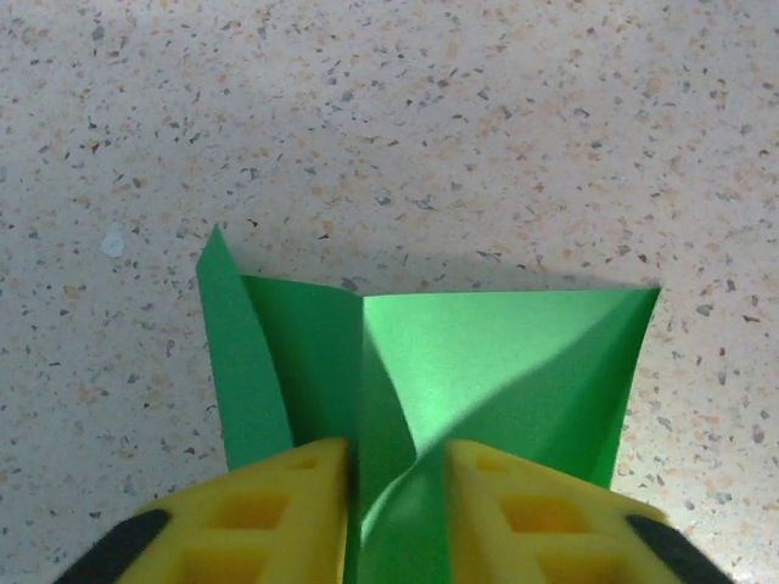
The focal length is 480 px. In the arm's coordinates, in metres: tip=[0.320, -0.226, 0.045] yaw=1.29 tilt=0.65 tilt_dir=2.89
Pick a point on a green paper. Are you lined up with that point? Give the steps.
Green paper: at (523, 374)
Where the gripper would land if lowered vertically: (396, 462)
Gap right in the picture ≈ 0.030 m
Gap up in the picture ≈ 0.018 m
Picture right, in the arm's axes = (cos(yaw), sin(yaw)) = (cos(1.29), sin(1.29)) = (0.277, 0.961)
Picture up, in the arm's axes = (-sin(yaw), cos(yaw)) = (-0.961, 0.277)
Move = gap right · picture right + gap up · picture up = 0.030 · (0.277, 0.961) + 0.018 · (-0.961, 0.277) = (-0.009, 0.034) m
Target = tip + move = (0.320, -0.226) + (-0.009, 0.034) = (0.311, -0.192) m
Distance to move = √((-0.009)² + 0.034²) = 0.035 m
Lined up (within 0.02 m)? 0.035 ≥ 0.02, so no
